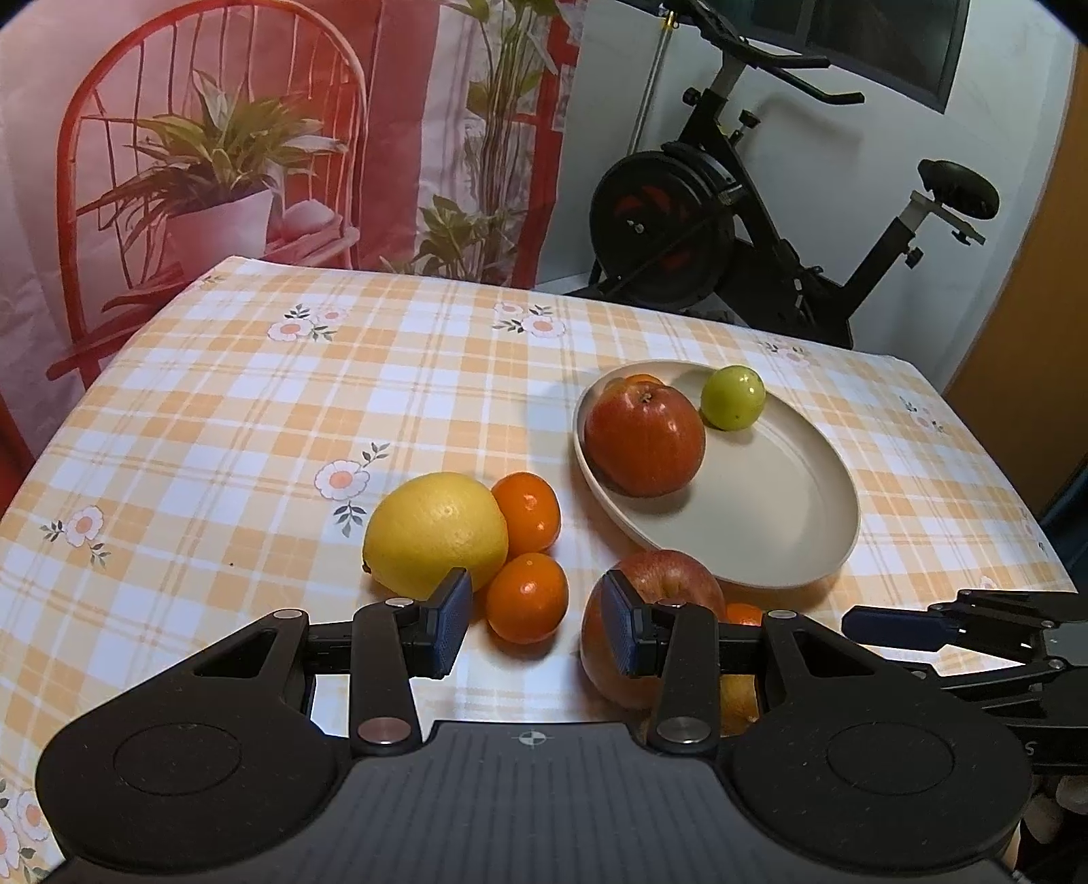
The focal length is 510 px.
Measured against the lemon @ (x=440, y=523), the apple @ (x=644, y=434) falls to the right in the image.
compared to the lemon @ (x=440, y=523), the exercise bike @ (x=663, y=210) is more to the right in this shot.
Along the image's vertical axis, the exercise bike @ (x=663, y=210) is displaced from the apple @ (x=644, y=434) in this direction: up.
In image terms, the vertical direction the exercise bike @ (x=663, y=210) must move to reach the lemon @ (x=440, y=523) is down.
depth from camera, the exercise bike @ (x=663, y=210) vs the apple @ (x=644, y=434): farther
